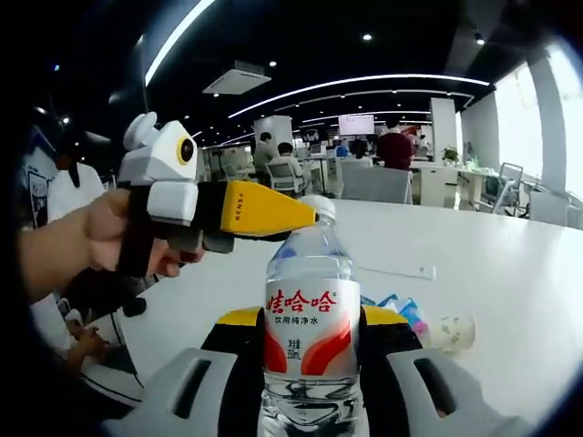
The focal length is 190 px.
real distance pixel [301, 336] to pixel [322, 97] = 5.85 metres
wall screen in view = yes
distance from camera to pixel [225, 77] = 2.43 metres
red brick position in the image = red brick not visible
